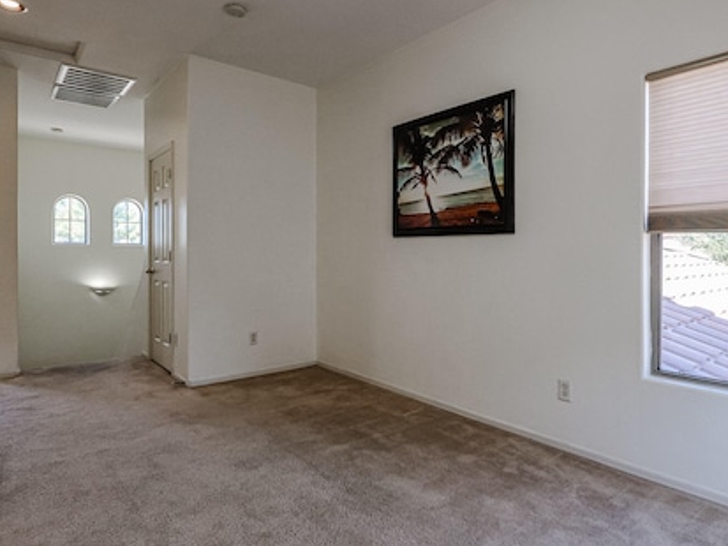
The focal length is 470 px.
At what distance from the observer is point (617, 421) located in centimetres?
240

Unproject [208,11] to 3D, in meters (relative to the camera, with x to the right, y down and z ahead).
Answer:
(-1.02, -1.75, 3.16)

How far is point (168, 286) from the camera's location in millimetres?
4473

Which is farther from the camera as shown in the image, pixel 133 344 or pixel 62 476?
pixel 133 344

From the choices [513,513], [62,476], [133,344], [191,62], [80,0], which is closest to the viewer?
[513,513]

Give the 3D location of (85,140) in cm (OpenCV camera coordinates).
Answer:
(-398, -193, 702)

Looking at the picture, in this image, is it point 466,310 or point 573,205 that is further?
point 466,310

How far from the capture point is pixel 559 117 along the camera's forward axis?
8.50ft

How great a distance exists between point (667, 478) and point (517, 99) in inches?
86.1

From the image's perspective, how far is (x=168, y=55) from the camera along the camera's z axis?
3885mm

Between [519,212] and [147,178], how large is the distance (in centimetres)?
377

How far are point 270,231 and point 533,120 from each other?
2559 millimetres

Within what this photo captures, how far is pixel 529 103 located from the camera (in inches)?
108

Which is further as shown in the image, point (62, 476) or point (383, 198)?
point (383, 198)

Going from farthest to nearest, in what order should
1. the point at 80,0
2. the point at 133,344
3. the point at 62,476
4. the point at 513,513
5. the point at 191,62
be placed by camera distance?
the point at 133,344, the point at 191,62, the point at 80,0, the point at 62,476, the point at 513,513

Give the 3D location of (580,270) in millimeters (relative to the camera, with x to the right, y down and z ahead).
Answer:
(1191, -17, 2521)

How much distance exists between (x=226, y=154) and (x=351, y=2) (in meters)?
1.72

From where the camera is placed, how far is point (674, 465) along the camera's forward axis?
220cm

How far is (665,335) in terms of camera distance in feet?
7.49

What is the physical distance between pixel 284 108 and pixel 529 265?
284 cm

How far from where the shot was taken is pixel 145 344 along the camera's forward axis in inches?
205

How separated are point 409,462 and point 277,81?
3.50 m

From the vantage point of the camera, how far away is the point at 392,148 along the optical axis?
3.78m
